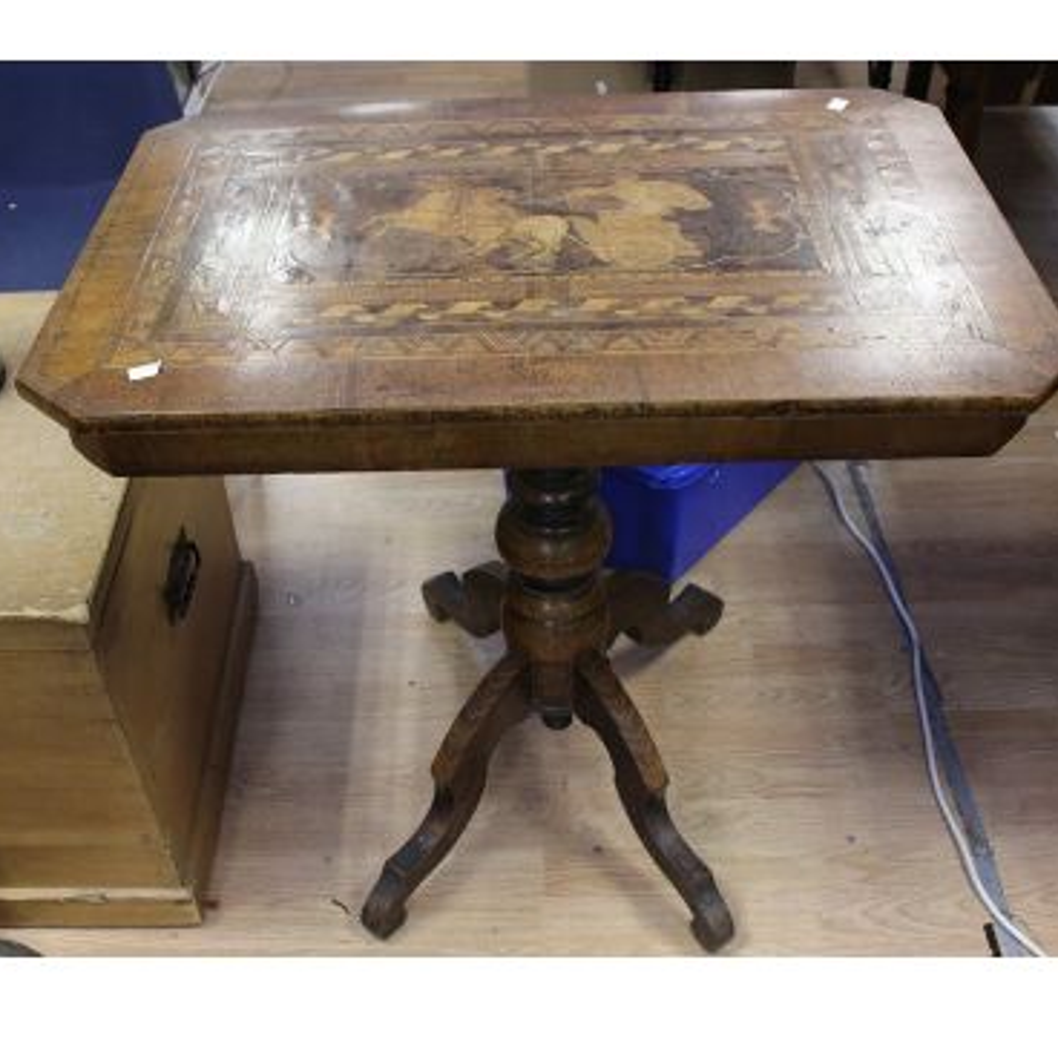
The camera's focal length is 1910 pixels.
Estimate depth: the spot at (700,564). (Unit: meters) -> It's about 2.45 m away.
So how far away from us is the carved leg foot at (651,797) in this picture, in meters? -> Somewhere near 2.00 m.
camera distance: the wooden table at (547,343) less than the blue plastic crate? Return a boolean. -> true
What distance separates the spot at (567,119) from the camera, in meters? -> About 1.91 m.
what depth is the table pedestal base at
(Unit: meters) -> The camera is 2.03 m from the table pedestal base.
